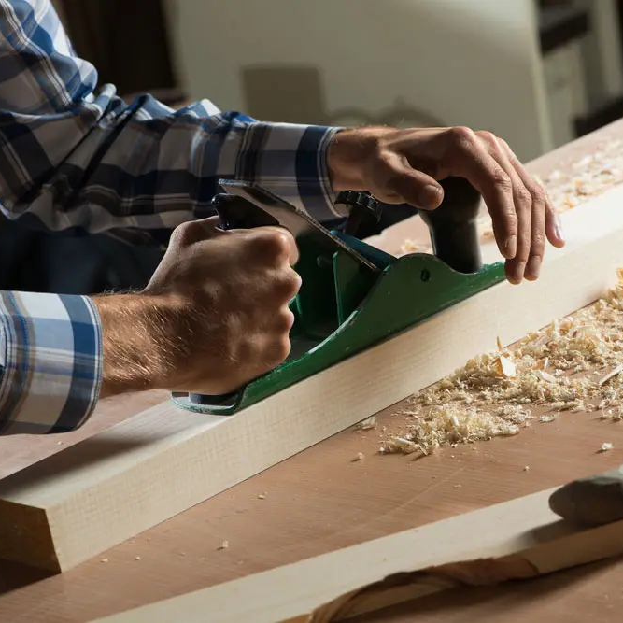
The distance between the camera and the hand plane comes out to 101.9 centimetres.
